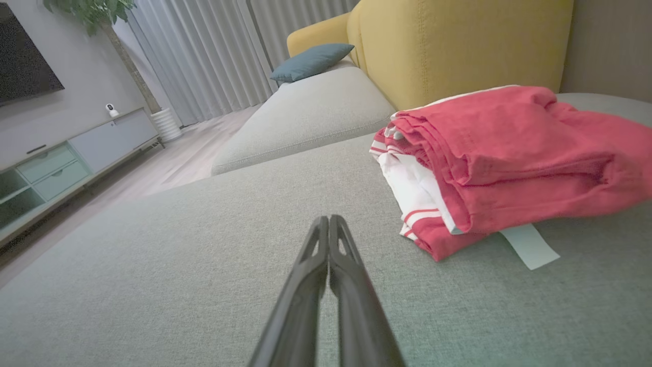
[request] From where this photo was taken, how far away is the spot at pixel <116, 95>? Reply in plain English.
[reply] The z-distance from the camera to the spot at pixel <116, 95> is 280.2 centimeters.
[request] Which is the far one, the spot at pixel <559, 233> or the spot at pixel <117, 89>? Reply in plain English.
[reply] Of the spot at pixel <559, 233> and the spot at pixel <117, 89>, the one with the larger depth is the spot at pixel <117, 89>.
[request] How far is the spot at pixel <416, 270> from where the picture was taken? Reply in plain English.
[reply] From the viewpoint of this photo, the spot at pixel <416, 270> is 18.7 centimeters away.
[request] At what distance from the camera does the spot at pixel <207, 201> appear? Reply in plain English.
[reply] The camera is separated from the spot at pixel <207, 201> by 38.2 centimeters.
